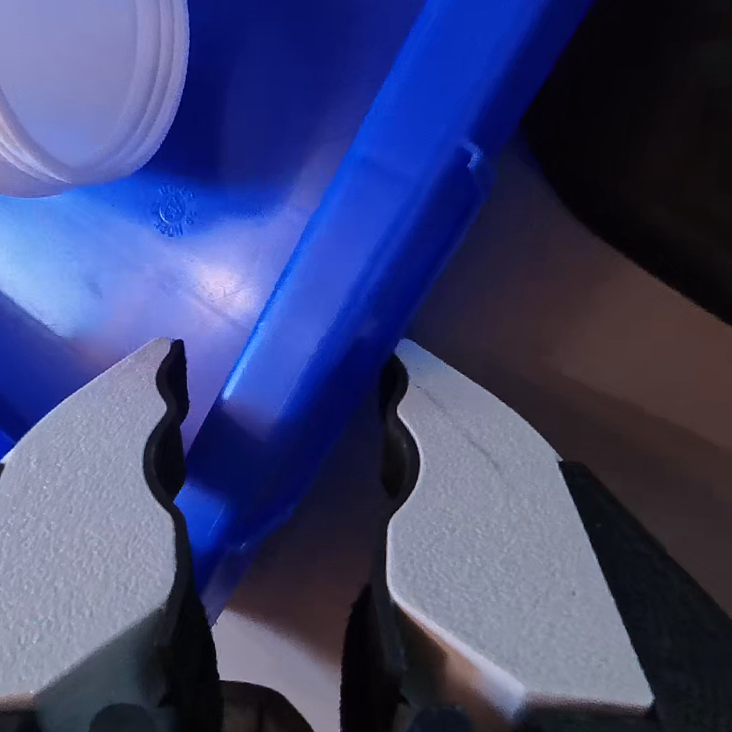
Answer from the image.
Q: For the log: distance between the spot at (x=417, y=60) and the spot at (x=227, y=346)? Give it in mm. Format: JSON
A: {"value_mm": 88}
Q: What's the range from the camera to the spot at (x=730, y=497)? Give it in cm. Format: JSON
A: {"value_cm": 12.9}
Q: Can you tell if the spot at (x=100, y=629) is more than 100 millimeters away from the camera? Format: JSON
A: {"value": false}
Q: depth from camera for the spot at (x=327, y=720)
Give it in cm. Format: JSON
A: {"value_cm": 15.7}
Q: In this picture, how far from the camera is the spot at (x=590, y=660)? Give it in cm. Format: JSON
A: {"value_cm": 6.7}
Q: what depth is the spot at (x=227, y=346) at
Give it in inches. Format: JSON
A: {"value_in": 6.2}
